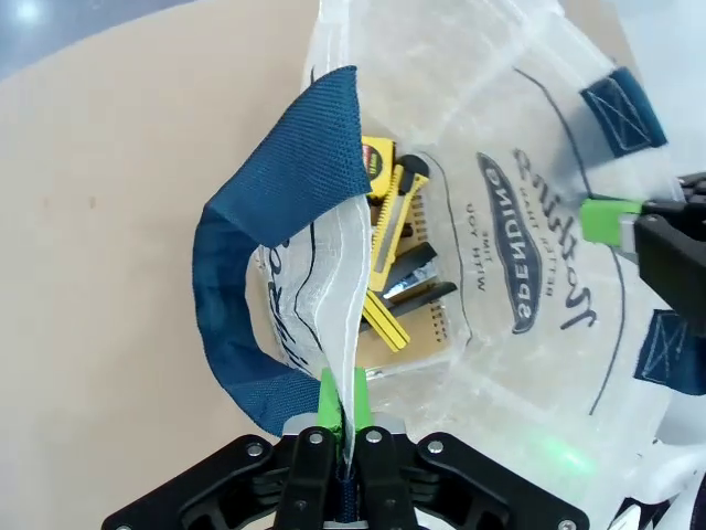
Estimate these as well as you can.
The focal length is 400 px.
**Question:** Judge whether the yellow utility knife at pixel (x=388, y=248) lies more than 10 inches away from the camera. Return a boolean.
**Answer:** True

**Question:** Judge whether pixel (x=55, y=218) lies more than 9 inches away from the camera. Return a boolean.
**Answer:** True

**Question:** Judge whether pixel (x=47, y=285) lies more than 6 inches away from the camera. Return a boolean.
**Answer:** True

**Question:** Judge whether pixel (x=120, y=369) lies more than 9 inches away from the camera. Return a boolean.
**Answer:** True

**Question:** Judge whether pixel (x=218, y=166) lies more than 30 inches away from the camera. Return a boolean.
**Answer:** False

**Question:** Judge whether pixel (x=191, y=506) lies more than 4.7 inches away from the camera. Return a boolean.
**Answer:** False

